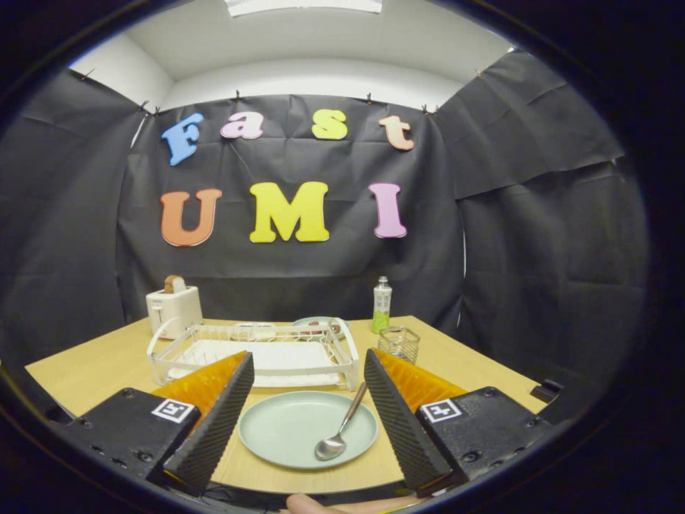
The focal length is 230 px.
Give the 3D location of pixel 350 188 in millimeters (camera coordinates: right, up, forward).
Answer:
(45, 364, 1033)

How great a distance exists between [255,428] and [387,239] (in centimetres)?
95.9

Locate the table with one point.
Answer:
(91,371)

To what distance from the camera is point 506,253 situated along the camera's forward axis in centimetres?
80.6

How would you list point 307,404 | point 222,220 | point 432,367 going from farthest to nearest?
1. point 222,220
2. point 432,367
3. point 307,404

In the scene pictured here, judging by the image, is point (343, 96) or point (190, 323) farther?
point (343, 96)

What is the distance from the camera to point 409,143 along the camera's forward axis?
3.582ft

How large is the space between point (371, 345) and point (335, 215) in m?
0.647

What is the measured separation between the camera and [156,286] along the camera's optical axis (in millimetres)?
792

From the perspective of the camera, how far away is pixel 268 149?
0.948 metres

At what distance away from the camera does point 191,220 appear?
33.65 inches

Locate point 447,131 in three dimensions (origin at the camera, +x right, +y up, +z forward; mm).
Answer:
(656, 848, 1061)

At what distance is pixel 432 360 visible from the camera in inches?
19.86

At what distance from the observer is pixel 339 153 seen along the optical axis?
103.1 centimetres

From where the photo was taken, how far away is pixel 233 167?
0.906 m

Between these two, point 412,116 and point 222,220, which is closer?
point 222,220

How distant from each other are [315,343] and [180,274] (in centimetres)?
70.9

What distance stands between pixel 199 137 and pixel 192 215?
0.500 m
